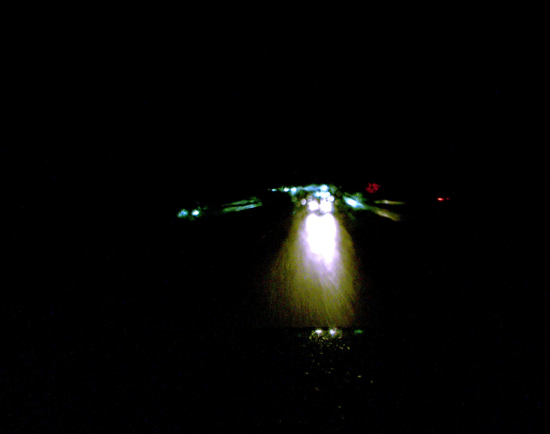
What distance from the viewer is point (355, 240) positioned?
9.07m

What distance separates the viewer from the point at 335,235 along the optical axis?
1022 cm

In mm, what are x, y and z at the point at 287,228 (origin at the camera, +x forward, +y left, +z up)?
(12526, -584, -576)

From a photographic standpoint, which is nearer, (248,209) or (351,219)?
(351,219)

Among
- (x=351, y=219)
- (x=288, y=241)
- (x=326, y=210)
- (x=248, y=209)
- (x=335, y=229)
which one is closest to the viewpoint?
(x=288, y=241)

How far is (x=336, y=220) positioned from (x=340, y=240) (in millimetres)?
6421

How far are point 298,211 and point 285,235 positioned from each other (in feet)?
42.3

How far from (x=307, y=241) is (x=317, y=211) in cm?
1349

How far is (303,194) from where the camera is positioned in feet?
197

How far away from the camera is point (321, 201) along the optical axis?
22165 millimetres

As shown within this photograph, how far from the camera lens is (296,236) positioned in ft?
34.3

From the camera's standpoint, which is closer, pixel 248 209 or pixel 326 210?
pixel 326 210

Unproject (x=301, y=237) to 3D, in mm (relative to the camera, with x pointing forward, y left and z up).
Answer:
(9954, -1022, -782)

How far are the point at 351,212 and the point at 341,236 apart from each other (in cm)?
1062

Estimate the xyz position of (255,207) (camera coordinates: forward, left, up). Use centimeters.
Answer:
(2510, 193, 88)

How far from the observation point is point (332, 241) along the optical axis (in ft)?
29.5

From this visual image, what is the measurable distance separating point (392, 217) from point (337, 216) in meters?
6.37

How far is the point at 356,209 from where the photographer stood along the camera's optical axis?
70.9 feet

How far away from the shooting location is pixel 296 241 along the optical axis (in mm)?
9282

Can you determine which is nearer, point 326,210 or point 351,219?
point 351,219

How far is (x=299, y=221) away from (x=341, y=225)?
286 centimetres

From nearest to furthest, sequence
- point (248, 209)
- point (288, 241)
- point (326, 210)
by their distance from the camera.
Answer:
1. point (288, 241)
2. point (326, 210)
3. point (248, 209)

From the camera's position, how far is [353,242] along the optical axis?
8880 millimetres
